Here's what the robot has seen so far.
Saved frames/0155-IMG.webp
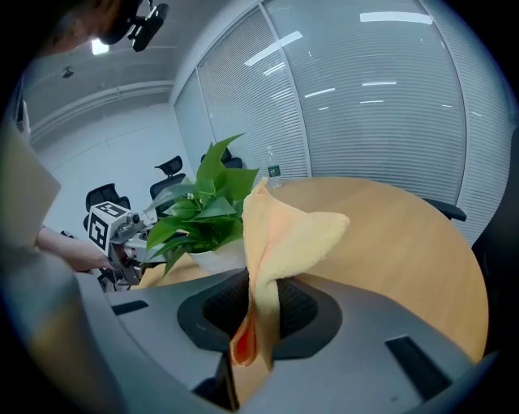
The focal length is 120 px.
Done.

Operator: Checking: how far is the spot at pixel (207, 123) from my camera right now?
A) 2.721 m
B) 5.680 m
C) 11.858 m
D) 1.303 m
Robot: D
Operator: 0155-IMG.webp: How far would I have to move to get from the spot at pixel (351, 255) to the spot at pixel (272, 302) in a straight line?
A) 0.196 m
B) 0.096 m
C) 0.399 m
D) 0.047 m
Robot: A
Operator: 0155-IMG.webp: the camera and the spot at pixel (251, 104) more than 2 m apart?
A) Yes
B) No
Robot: B
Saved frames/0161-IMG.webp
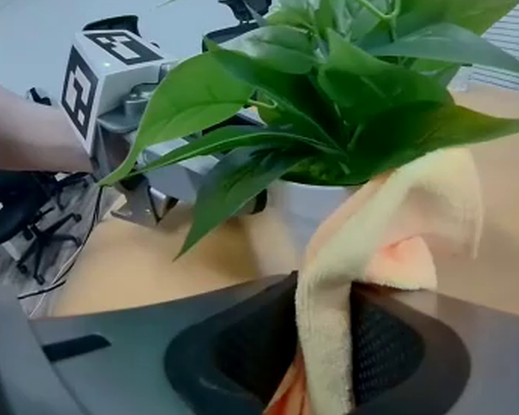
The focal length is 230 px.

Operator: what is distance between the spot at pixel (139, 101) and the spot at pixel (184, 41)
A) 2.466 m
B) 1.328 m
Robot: A
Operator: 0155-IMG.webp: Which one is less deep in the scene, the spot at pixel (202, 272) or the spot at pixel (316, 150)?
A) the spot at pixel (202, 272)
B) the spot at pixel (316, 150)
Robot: A
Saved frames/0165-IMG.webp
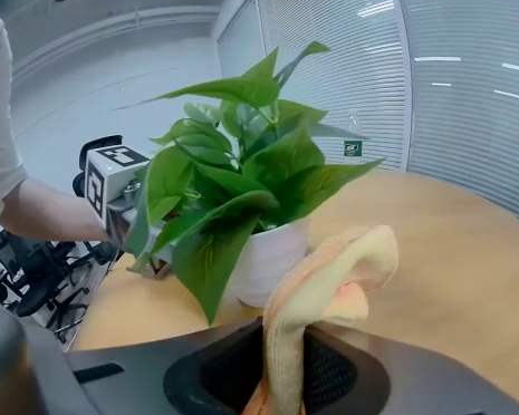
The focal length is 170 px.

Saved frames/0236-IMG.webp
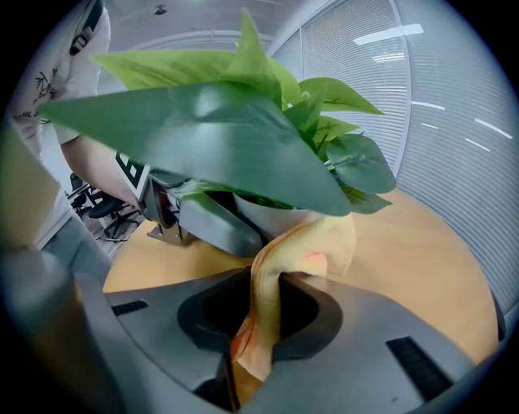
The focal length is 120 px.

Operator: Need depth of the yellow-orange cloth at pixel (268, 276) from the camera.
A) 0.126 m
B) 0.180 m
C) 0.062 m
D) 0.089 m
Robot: D
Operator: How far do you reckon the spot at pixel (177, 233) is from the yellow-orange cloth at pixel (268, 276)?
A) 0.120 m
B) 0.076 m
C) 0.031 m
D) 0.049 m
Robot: A
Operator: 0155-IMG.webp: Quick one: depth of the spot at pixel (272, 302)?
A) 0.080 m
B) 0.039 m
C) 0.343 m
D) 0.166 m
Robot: A
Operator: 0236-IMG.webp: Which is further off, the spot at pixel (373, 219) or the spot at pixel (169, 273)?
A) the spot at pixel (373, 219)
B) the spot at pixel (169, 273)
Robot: A
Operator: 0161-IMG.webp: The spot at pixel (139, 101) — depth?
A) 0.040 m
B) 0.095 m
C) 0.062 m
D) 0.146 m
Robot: D
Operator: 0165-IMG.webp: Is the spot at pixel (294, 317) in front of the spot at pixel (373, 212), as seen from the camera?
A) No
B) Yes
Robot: B
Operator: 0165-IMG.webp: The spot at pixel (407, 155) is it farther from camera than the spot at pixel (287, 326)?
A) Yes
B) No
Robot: A
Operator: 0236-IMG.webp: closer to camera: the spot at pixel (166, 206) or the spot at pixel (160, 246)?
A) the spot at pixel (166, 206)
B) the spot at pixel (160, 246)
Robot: A
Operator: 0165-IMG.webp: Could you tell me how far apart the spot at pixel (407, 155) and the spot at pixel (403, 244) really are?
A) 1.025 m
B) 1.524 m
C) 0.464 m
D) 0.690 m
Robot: D
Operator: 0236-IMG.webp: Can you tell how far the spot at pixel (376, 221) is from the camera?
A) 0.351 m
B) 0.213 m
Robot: B
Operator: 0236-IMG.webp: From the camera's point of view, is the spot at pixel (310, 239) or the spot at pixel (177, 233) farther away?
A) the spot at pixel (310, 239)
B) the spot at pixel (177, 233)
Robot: B
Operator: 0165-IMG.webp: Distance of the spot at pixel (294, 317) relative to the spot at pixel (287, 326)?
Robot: 0.007 m
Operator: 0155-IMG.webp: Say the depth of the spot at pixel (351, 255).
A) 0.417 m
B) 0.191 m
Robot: B
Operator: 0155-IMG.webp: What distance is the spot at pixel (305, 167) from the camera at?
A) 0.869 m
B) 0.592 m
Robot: A
